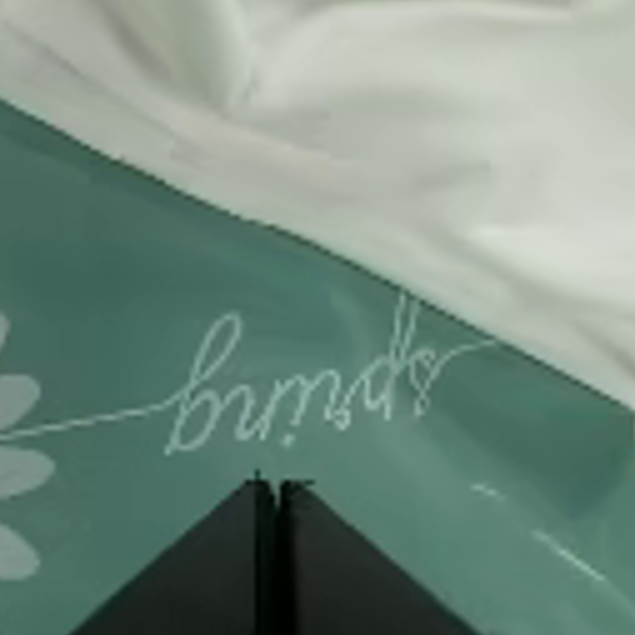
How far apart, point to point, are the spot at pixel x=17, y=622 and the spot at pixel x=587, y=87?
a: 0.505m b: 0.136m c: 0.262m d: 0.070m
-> c
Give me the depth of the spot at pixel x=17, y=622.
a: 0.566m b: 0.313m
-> b
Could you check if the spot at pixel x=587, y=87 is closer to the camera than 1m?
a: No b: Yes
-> b
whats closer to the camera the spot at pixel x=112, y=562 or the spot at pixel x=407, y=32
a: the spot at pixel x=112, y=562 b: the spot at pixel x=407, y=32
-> a
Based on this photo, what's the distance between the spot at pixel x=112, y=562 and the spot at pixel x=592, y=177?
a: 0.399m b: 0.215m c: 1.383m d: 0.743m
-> b
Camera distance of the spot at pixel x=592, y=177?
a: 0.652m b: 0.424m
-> b
